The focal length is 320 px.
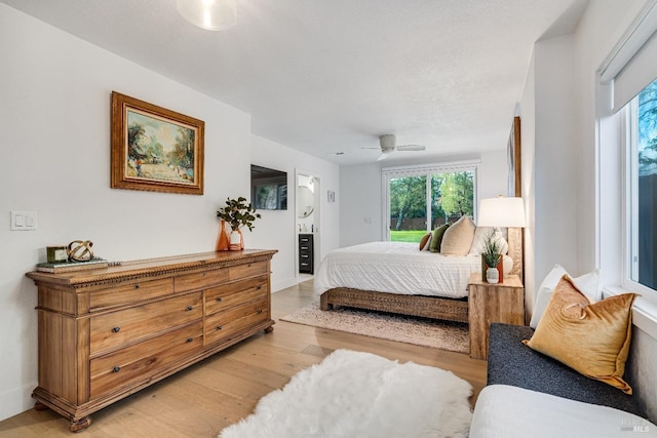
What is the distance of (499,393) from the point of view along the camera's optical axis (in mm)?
1169

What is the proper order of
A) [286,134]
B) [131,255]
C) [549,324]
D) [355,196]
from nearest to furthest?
[549,324], [131,255], [286,134], [355,196]

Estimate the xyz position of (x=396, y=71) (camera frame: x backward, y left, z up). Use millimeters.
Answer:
(-2666, -575, 1244)

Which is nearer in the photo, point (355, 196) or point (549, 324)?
point (549, 324)

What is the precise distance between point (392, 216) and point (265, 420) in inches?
214

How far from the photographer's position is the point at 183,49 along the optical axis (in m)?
2.32

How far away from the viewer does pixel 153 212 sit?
2668 mm

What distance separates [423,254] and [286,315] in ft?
5.72

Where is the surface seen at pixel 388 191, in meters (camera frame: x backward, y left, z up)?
(-6.76, -1.28, 0.59)

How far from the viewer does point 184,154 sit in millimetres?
2908

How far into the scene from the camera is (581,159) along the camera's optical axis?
2016 mm

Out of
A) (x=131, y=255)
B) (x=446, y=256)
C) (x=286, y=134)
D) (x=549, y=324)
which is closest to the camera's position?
(x=549, y=324)

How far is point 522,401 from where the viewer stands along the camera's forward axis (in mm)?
1106

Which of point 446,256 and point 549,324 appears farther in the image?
point 446,256

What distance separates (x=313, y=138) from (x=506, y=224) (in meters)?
3.05

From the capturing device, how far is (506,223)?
8.75 feet

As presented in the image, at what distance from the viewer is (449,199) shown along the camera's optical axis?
20.3ft

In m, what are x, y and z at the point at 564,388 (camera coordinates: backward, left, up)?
(-1.22, -0.91, -0.65)

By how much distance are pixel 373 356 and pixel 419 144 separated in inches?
147

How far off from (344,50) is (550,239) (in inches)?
77.9

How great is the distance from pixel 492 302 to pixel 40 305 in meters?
3.20

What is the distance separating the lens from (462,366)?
244cm
